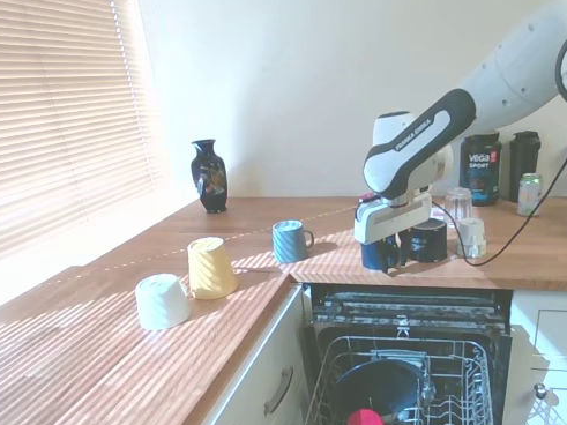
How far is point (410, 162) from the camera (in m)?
0.748
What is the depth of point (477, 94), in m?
0.654
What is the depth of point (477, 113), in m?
0.659
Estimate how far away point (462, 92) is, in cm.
66.0
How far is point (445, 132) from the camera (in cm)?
68.7
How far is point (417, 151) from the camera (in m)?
0.734
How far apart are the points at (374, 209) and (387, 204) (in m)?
0.035
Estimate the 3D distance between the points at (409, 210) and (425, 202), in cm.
4.7
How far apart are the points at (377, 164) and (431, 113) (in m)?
0.136
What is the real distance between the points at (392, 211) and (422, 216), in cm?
9.4
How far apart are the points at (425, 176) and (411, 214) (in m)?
0.195
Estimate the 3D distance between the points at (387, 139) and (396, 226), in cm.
19.9
